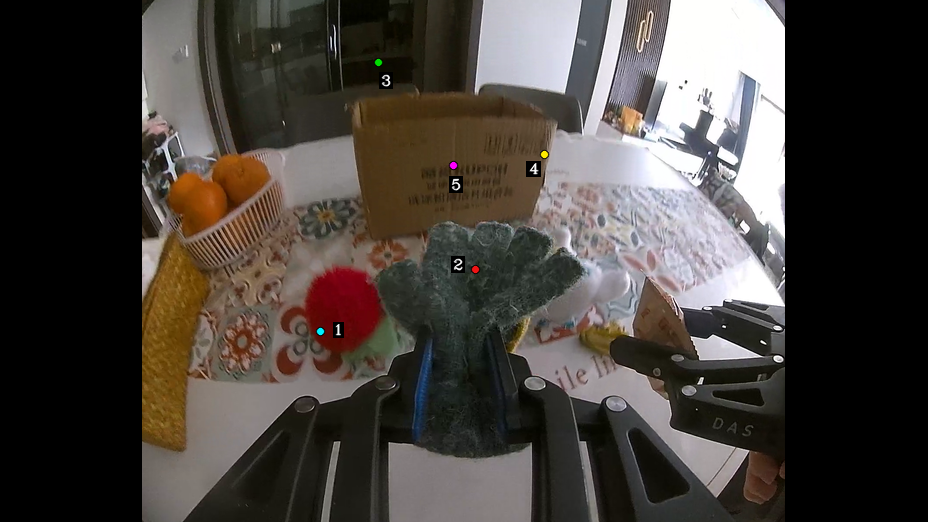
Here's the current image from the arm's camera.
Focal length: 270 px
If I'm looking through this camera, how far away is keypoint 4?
12.1 inches

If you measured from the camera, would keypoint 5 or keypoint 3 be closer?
keypoint 5

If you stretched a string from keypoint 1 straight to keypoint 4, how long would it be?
12.3 inches

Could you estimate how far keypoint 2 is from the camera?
5.3 inches

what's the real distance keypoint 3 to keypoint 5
126.4 inches

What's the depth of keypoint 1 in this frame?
7.8 inches

